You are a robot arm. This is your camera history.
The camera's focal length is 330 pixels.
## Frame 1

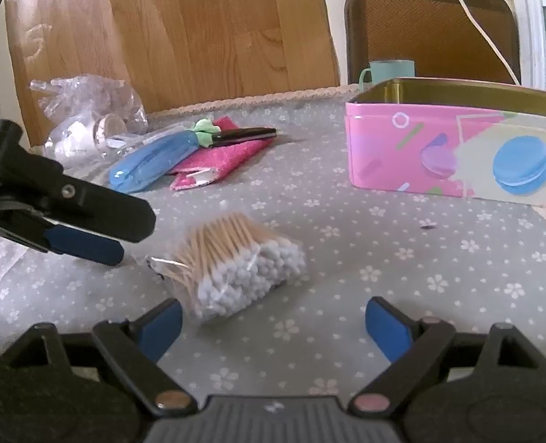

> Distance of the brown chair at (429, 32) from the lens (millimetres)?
I'd estimate 480 millimetres.
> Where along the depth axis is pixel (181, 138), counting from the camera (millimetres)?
Estimated at 398 millimetres.
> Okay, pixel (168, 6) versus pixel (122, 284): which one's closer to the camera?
Pixel (122, 284) is nearer the lens.
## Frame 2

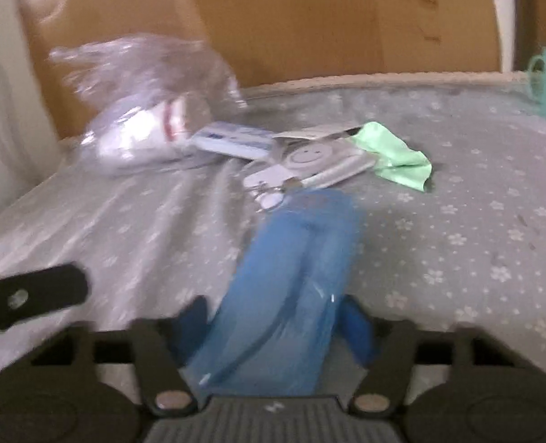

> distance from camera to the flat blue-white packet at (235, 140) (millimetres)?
Roughly 341 millimetres.
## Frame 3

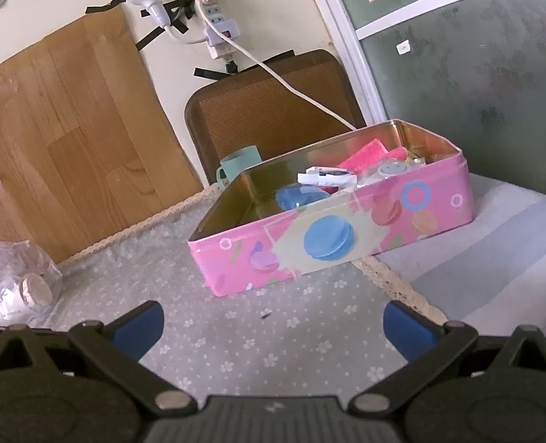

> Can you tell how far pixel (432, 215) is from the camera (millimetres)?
283 millimetres or so.
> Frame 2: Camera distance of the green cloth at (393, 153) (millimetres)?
Close to 267 millimetres.
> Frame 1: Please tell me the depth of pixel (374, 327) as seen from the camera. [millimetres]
Roughly 123 millimetres.
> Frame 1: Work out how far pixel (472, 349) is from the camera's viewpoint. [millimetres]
74 millimetres, roughly.
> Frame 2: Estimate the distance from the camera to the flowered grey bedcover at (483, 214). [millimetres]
Close to 201 millimetres.
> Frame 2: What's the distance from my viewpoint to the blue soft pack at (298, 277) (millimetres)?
136 millimetres from the camera.
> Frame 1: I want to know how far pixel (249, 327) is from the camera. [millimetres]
150 millimetres.
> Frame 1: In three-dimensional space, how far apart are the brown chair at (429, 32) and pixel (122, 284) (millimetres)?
My estimate is 608 millimetres.
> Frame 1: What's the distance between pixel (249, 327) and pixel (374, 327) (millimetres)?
Just about 58 millimetres.
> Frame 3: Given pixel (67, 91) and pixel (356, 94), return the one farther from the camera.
Pixel (356, 94), by depth.
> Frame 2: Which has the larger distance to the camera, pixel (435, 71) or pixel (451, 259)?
That's pixel (435, 71).
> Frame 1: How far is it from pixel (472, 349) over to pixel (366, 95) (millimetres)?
283 millimetres or so.
